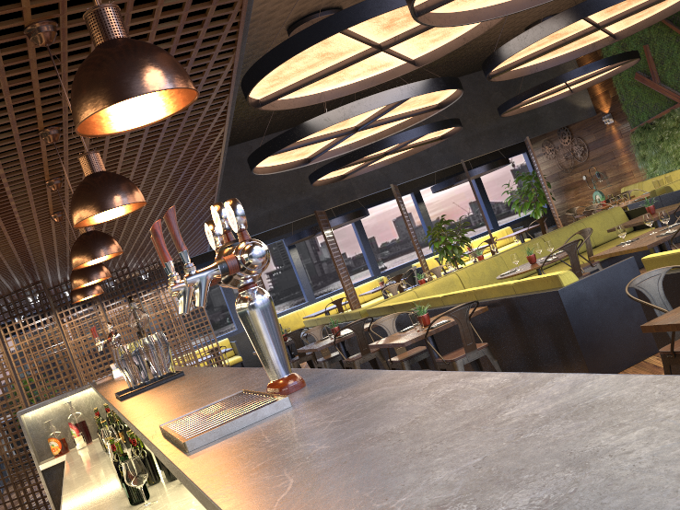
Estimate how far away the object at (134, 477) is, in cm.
356.1
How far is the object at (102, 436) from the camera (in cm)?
576.8
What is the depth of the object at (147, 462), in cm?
387.2
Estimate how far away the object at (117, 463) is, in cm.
408.5
